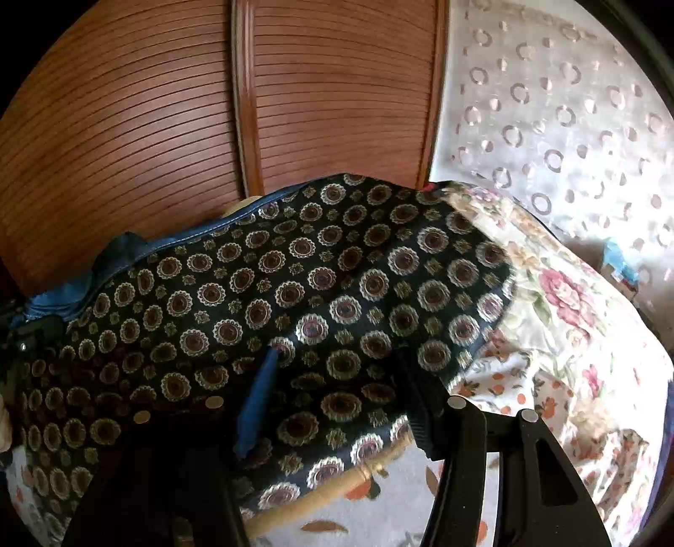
please estimate depth for the surface at 505,244
1) 67.5 cm 2) 450.1 cm 3) 239.1 cm 4) 127.0 cm
1)
What's the distance from my viewpoint to the surface at 262,155?
1) 59.3 cm 2) 35.9 cm
1)
quick q: the surface at 538,311 under 20 cm from the cam?
1) No 2) Yes
1)
How far away does the surface at 399,106 sit from the point where this was shot?
1) 34.0 cm 2) 152.1 cm 3) 16.1 cm 4) 71.9 cm
4)
Looking at this photo, is the surface at 198,184 or the surface at 397,143 farther from where the picture was taken?
1) the surface at 397,143 2) the surface at 198,184
1)
How far does the surface at 397,181 lie from the point of view of this shot?
1) 94.2 cm 2) 183.2 cm 3) 48.5 cm 4) 25.0 cm
1)
How distant is the surface at 198,184 from the surface at 399,106?
1) 69.4 cm 2) 41.9 cm
1)
